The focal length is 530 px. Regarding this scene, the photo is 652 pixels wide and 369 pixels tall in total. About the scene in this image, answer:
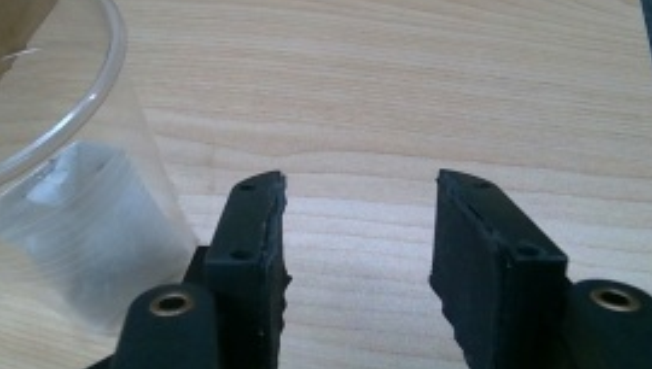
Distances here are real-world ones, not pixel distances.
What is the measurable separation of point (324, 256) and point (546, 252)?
11.4 centimetres

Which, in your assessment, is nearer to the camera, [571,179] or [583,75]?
[571,179]

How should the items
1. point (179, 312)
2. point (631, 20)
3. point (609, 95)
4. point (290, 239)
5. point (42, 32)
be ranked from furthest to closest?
point (631, 20) > point (609, 95) > point (290, 239) > point (42, 32) > point (179, 312)

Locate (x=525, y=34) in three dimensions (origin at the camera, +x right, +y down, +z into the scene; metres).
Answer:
(0.089, -0.067, 0.236)

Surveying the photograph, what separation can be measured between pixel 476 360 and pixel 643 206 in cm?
13.4

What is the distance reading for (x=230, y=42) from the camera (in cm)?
25.0

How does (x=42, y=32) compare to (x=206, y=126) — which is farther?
(x=206, y=126)

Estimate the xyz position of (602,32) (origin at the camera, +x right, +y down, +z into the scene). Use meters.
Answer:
(0.123, -0.068, 0.233)

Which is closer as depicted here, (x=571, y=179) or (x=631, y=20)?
(x=571, y=179)

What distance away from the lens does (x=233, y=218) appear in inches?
3.39

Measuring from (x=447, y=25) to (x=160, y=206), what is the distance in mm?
163

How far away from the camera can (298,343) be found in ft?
0.542

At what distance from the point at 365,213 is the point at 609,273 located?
0.082 metres

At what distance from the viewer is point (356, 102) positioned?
22.1 cm

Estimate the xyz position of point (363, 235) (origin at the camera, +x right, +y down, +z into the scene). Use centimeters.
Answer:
(1.3, 1.8, 18.5)

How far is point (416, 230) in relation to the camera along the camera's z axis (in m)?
0.185

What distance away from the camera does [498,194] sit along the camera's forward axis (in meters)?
0.091

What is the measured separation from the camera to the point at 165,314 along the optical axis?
0.066 meters

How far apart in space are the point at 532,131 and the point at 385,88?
0.062m

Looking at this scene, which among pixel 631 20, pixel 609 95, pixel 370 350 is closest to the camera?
pixel 370 350

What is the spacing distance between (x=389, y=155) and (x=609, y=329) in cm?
14.4

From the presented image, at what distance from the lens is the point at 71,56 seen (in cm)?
14.0

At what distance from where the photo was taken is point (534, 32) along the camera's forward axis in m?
0.237
